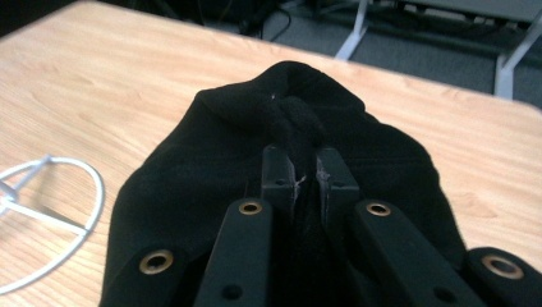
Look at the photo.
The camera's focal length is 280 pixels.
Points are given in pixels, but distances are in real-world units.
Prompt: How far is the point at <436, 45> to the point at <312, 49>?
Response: 73.0cm

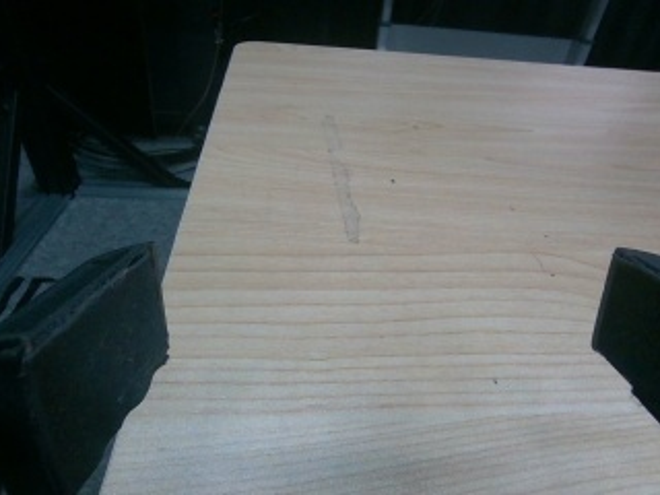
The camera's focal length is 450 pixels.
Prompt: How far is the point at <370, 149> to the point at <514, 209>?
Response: 9.9cm

